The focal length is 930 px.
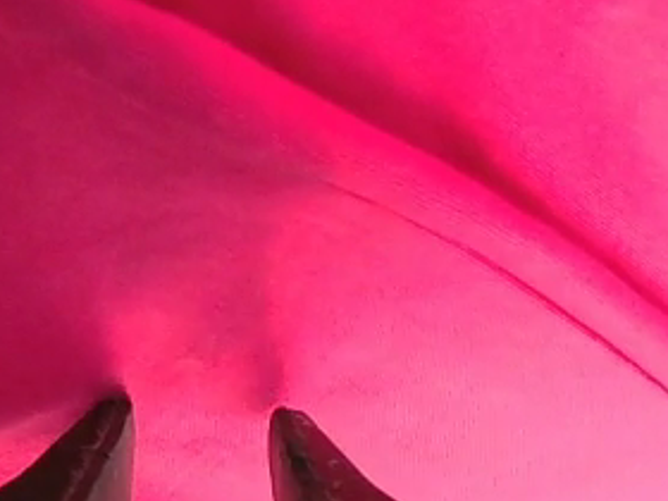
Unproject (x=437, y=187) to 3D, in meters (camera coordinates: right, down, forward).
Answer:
(0.014, -0.008, 0.131)

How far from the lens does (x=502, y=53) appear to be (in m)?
0.124

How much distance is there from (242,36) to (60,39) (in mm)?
21

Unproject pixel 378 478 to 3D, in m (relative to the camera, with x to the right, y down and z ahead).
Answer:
(0.009, 0.046, 0.187)

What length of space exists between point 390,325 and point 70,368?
0.171 ft

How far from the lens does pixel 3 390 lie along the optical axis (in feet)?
0.410

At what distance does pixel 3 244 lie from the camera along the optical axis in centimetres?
11.0

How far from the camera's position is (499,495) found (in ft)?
0.698

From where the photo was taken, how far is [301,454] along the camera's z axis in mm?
118

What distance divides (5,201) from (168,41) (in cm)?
2.7

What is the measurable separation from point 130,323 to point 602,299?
0.083 meters

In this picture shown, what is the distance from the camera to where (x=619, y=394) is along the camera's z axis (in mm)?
195

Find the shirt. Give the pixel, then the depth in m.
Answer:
[275,82], 0.110 m

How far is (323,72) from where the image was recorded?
114mm

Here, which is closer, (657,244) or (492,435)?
(657,244)

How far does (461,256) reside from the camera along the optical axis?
147mm

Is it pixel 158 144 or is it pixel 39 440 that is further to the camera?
pixel 39 440

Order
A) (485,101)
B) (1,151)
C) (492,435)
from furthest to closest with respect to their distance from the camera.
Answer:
(492,435) → (485,101) → (1,151)
